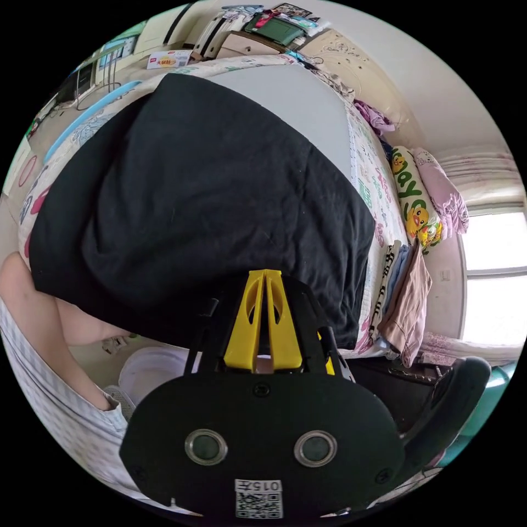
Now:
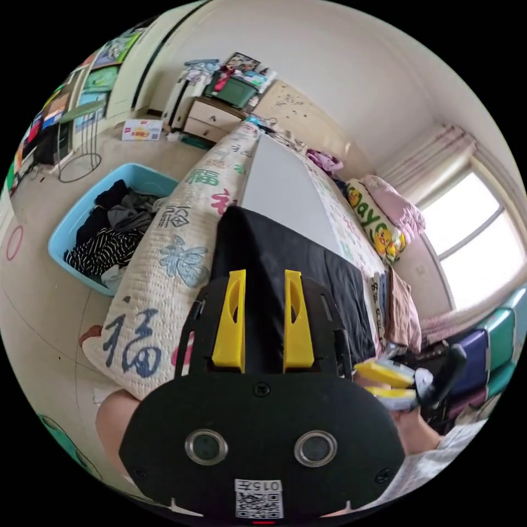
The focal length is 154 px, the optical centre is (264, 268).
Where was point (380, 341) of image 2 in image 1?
[370, 330]
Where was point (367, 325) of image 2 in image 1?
[358, 297]
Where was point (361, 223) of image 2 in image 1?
[398, 192]
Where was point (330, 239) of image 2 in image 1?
[339, 161]
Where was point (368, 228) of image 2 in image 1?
[404, 200]
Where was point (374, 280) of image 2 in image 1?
[391, 250]
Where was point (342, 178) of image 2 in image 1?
[391, 143]
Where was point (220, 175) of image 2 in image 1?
[199, 69]
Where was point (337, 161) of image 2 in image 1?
[388, 123]
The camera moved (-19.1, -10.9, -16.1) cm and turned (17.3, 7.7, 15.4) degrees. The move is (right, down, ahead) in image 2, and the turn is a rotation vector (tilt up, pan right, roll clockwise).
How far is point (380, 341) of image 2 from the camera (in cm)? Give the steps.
Same point in image 1: (370, 330)
Lens distortion: too large to triangulate
Depth ≈ 55.8 cm
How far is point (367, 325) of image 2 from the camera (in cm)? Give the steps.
Same point in image 1: (358, 297)
Lens distortion: too large to triangulate
Depth ≈ 50.6 cm
